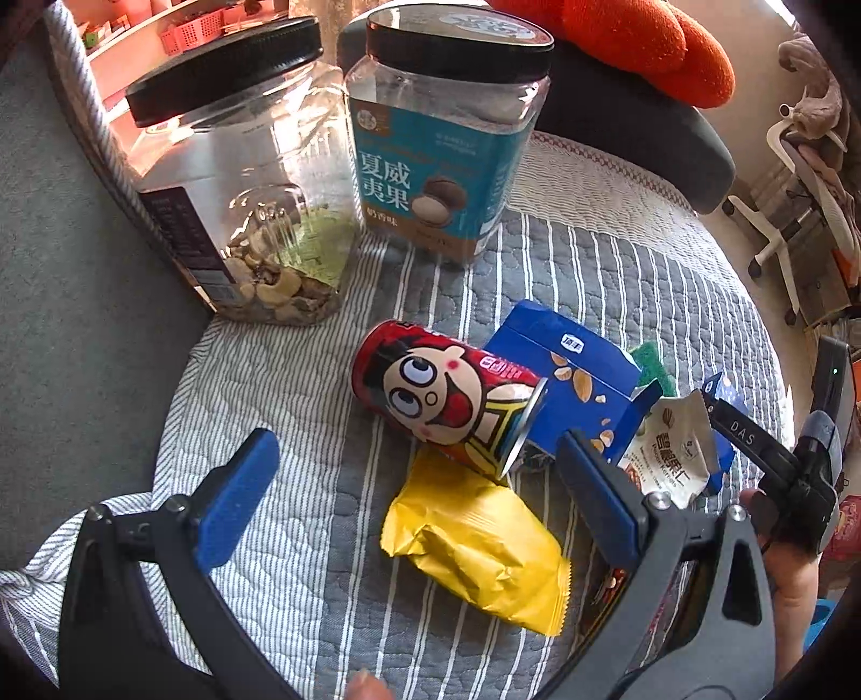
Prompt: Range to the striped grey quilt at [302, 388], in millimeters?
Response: 186 mm

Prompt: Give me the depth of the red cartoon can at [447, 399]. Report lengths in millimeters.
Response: 132 mm

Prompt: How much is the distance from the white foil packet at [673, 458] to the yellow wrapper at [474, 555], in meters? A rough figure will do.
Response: 0.14 m

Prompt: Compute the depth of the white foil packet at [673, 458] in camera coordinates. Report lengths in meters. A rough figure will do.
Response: 0.15 m

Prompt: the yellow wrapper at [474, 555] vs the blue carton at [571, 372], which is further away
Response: The blue carton

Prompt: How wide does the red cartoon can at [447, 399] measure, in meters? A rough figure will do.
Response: 0.05 m

